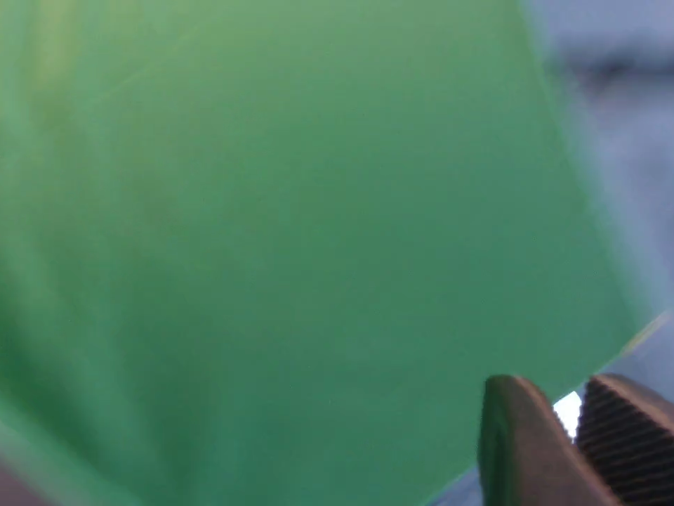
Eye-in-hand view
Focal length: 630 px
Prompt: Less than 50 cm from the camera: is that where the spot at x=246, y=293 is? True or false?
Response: true

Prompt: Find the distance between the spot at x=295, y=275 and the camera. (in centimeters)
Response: around 29.1 cm

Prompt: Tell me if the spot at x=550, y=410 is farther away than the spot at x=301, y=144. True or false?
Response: false

